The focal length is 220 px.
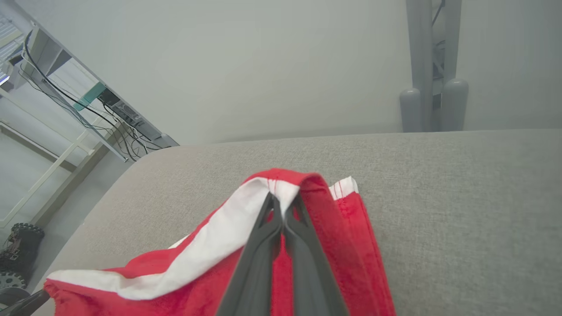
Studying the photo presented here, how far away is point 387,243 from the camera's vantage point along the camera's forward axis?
0.189 meters

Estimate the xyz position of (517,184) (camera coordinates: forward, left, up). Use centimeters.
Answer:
(17.9, -21.0, -2.4)

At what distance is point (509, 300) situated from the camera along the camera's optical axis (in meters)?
0.131

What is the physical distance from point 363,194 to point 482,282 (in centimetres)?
11.4

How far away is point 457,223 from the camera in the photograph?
17.8cm

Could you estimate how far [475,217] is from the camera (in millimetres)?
175

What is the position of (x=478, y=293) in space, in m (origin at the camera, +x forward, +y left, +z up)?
(0.141, -0.138, -0.094)

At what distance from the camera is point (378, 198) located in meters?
0.223

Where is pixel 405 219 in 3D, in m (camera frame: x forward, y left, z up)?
(0.198, -0.117, -0.057)

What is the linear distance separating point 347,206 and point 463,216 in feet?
0.322

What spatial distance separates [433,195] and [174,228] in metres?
0.341

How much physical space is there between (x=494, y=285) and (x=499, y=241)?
0.118ft

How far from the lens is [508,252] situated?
15.0cm

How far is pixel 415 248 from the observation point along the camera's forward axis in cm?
17.7

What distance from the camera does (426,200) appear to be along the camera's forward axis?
0.664ft

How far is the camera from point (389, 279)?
16.8 centimetres

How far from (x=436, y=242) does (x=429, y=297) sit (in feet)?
0.146
